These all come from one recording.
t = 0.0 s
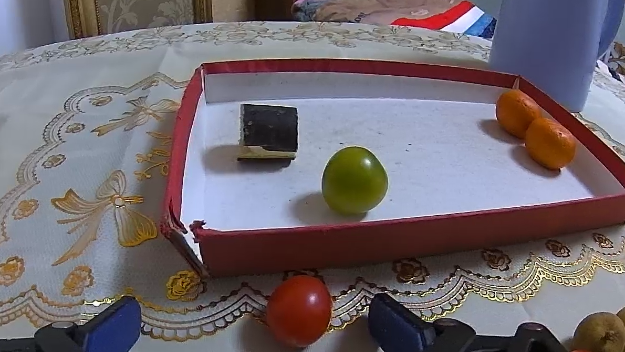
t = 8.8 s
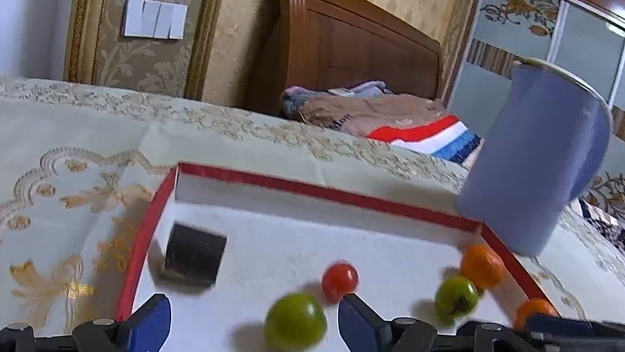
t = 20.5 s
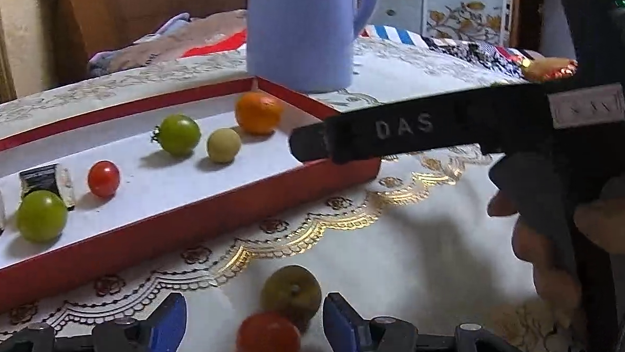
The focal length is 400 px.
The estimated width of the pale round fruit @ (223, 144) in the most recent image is 2.8 cm.
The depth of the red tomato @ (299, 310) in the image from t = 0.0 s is 14.0 cm.
